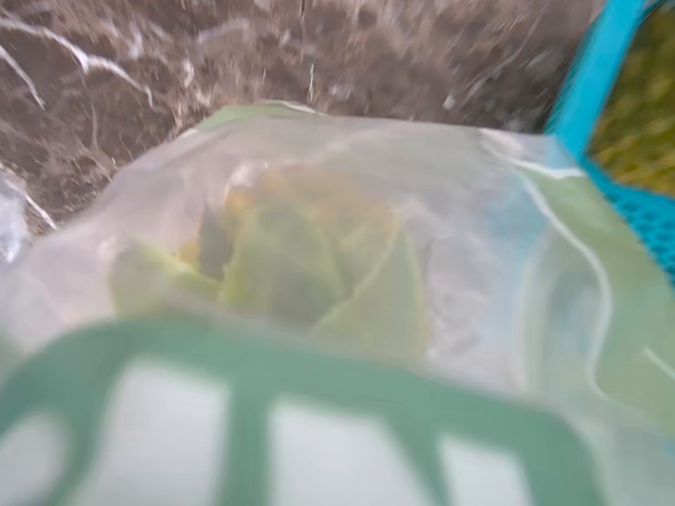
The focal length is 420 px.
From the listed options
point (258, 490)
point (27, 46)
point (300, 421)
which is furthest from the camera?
point (27, 46)

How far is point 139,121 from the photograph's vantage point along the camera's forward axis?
11.67 inches

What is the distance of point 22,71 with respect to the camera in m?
0.283

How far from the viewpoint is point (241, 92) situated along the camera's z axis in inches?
11.92

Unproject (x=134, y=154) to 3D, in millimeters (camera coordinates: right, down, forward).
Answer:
(-156, -71, 298)

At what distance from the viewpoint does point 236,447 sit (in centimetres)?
10.1

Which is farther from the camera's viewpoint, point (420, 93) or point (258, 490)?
point (420, 93)

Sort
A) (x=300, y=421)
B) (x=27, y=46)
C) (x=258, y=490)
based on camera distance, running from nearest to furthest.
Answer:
(x=258, y=490), (x=300, y=421), (x=27, y=46)

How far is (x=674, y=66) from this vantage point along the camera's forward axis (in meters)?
0.236

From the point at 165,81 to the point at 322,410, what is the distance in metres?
0.271

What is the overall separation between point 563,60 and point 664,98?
0.331 feet

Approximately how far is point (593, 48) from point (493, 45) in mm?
112

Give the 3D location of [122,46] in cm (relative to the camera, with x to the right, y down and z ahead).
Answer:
(-16.6, -14.8, 29.0)

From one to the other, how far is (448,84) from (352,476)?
0.284 metres

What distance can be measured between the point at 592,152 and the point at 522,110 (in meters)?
0.054

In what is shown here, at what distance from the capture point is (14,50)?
0.922ft

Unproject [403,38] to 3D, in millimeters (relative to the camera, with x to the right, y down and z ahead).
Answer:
(49, -152, 312)

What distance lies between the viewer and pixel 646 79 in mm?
247

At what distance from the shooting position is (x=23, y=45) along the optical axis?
28.2 cm

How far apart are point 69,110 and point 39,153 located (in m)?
0.039

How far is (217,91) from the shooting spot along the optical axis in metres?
0.301
